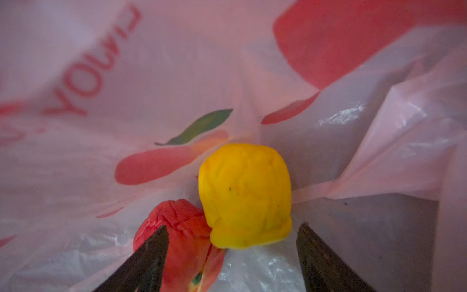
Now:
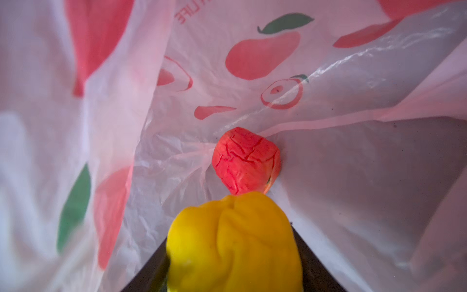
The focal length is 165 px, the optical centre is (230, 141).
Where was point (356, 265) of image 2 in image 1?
out of view
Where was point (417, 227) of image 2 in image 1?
out of view
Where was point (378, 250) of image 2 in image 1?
out of view
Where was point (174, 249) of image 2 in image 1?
moved
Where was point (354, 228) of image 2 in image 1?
out of view
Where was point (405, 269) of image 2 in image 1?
out of view
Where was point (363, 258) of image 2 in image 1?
out of view
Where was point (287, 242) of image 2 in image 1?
moved
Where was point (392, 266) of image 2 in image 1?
out of view
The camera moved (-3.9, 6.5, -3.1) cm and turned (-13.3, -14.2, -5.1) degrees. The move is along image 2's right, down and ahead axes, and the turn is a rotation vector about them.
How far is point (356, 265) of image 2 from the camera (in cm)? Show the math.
Same point in image 1: out of view, so can't triangulate
Estimated depth ≈ 12.9 cm
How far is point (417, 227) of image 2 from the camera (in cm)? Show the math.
Same point in image 1: out of view, so can't triangulate
Estimated depth ≈ 11.3 cm
